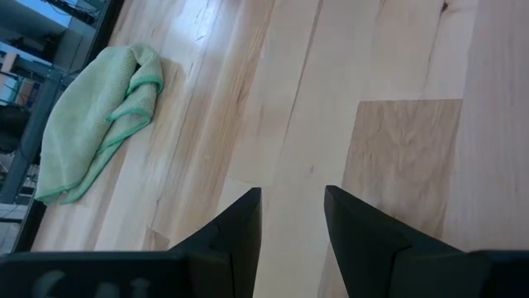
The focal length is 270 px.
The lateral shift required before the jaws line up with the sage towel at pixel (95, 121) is 219 millimeters to the left.
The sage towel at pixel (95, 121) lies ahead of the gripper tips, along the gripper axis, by 218 millimeters.
